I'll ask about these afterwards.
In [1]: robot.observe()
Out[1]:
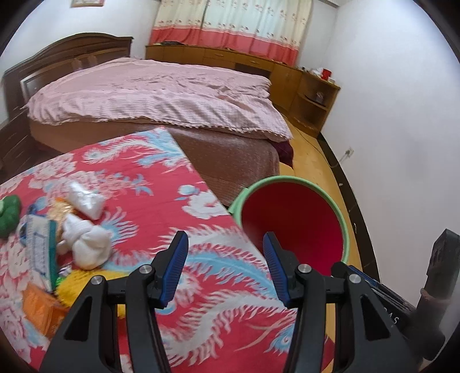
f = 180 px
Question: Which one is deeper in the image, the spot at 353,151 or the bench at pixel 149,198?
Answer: That's the spot at 353,151.

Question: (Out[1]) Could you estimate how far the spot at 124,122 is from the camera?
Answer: I'd estimate 62.5 centimeters.

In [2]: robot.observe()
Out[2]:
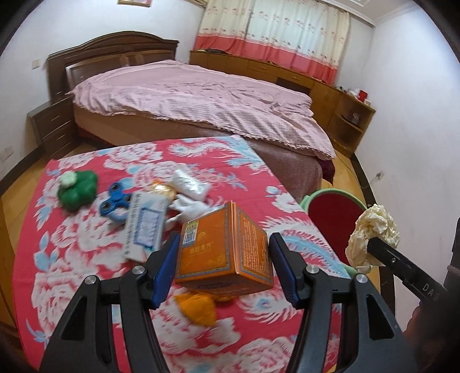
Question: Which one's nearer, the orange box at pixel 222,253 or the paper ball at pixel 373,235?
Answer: The orange box, it seems.

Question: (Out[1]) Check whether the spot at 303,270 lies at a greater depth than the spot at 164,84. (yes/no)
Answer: no

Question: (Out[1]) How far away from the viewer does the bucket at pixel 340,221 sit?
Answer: I'd estimate 31.7 centimeters.

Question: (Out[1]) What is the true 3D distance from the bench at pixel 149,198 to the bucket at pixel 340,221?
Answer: Roughly 36.9 centimeters.

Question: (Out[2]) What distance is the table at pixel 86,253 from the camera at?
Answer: I'd estimate 18.1 centimeters.

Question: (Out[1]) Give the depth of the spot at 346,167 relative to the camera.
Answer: Estimated at 136.8 centimeters.

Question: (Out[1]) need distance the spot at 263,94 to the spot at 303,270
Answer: My estimate is 118.2 centimeters.

